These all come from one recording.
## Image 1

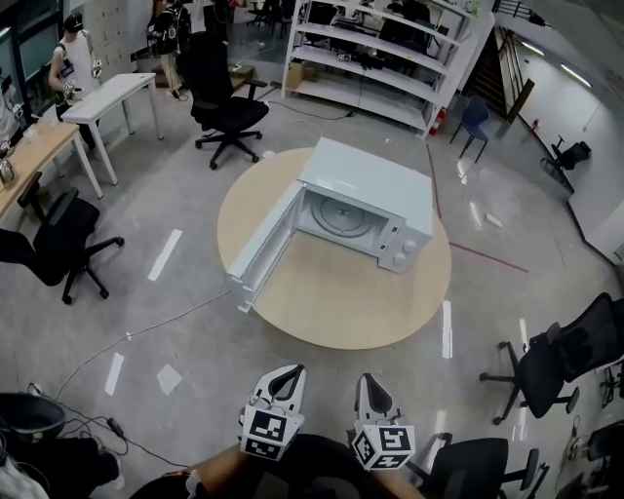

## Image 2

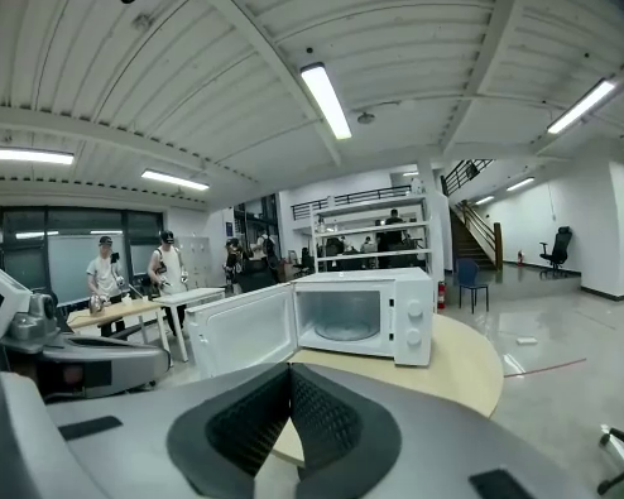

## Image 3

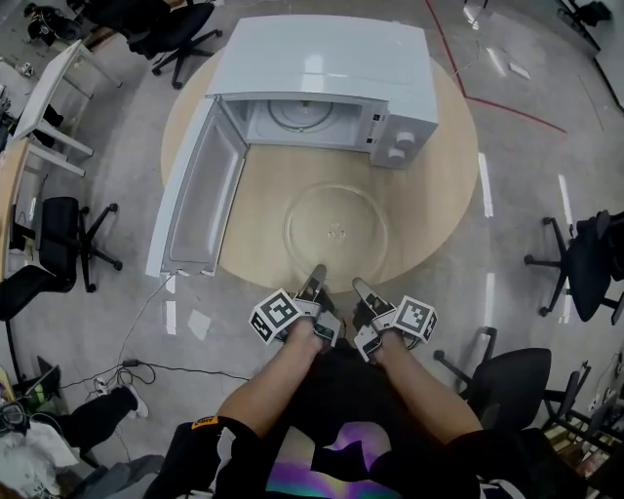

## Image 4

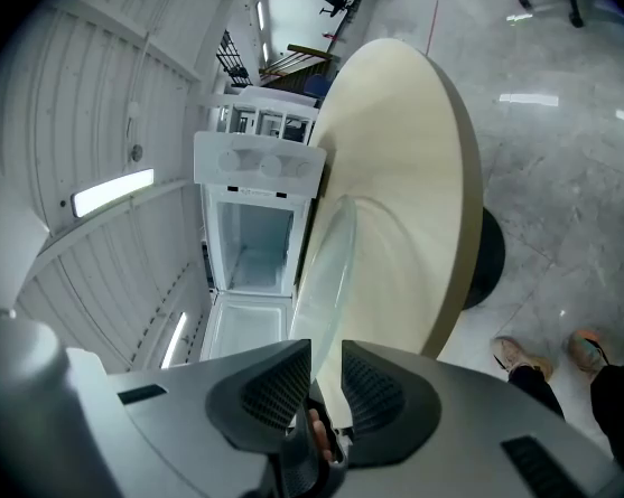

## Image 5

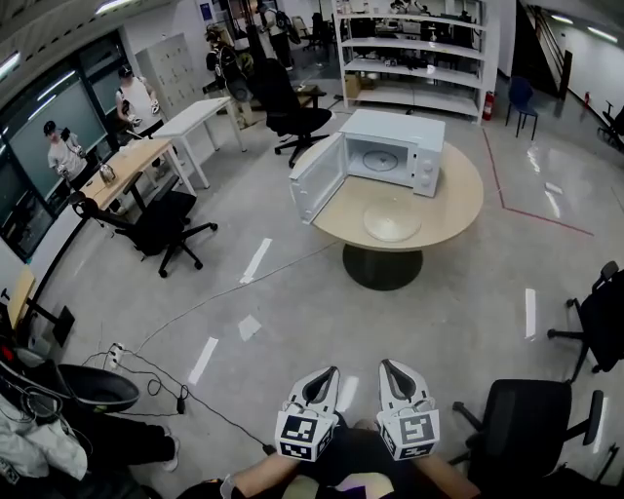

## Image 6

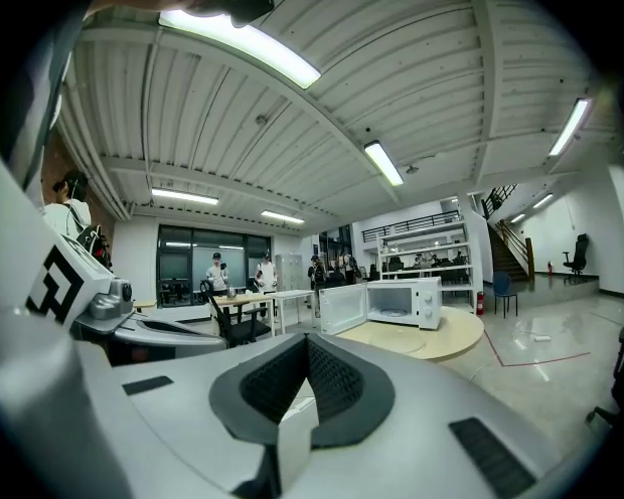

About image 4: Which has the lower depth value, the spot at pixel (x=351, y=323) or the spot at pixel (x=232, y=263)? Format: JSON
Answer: {"answer": "spot at pixel (x=351, y=323)"}
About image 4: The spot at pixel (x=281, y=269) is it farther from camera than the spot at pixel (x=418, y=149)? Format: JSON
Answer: {"answer": true}
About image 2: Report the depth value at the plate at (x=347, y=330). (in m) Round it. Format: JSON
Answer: {"answer_m": 0.7}
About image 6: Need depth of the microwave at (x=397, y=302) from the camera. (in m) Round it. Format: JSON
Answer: {"answer_m": 1.0}
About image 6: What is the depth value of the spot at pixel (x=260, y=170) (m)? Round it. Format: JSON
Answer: {"answer_m": 2.4}
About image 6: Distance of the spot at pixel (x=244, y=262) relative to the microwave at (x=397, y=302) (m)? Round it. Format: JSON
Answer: {"answer_m": 4.6}
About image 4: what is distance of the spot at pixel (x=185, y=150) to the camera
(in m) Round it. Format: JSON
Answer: {"answer_m": 2.6}
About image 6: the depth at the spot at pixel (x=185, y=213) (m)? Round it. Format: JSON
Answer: {"answer_m": 3.3}
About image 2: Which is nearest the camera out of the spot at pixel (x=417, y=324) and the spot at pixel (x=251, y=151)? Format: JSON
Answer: {"answer": "spot at pixel (x=417, y=324)"}
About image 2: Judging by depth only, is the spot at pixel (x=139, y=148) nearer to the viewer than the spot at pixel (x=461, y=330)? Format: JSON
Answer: {"answer": false}
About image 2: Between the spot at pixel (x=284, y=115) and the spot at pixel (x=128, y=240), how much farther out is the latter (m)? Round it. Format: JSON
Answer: {"answer_m": 0.8}
